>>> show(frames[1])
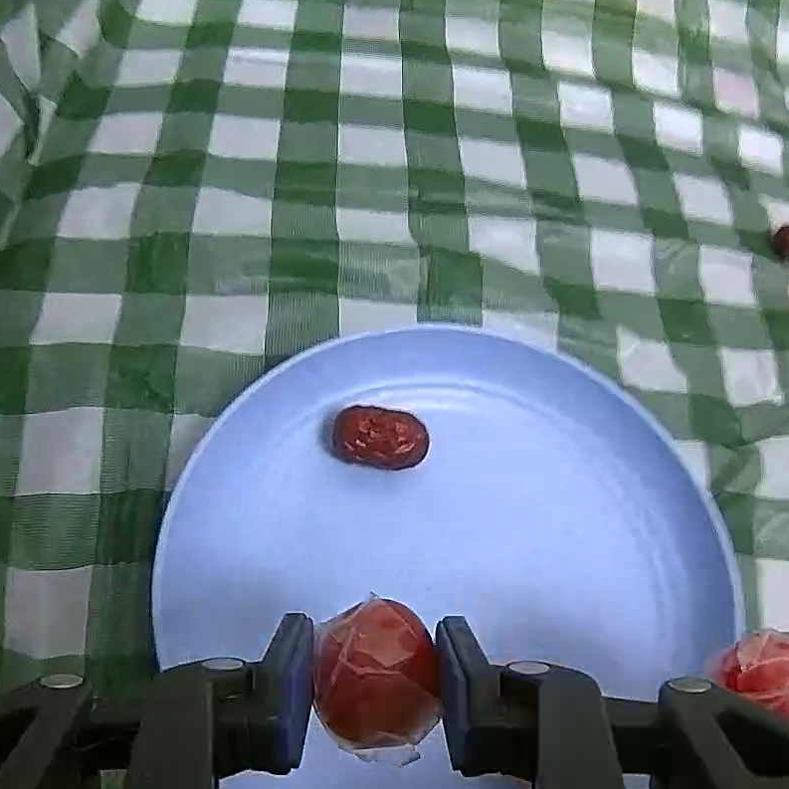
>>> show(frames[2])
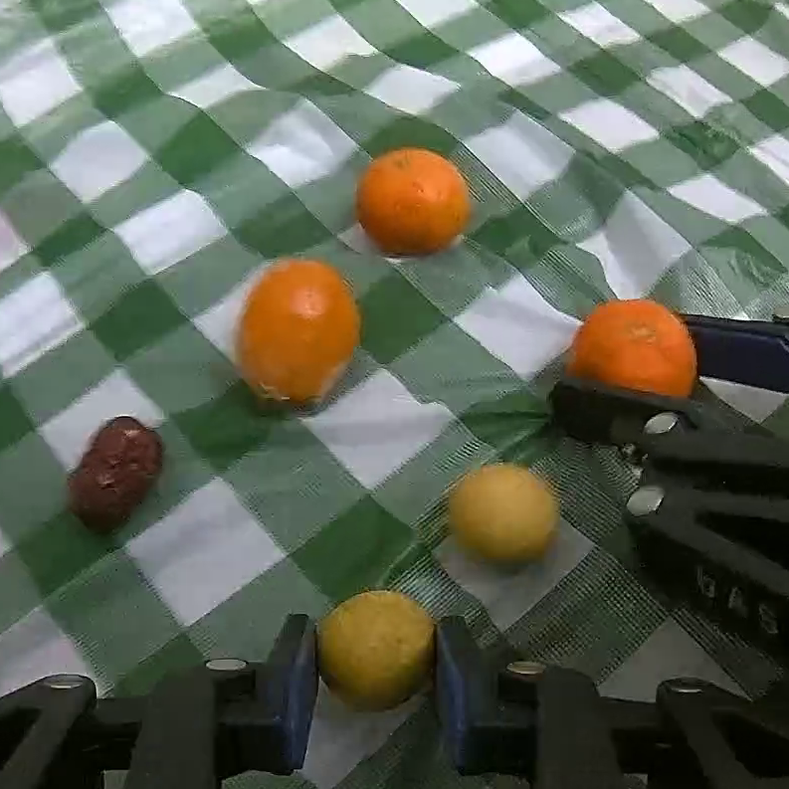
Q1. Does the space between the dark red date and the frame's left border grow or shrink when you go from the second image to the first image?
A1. Grow.

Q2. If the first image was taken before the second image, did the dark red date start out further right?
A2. Yes.

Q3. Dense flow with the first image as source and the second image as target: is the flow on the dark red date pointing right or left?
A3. Left.

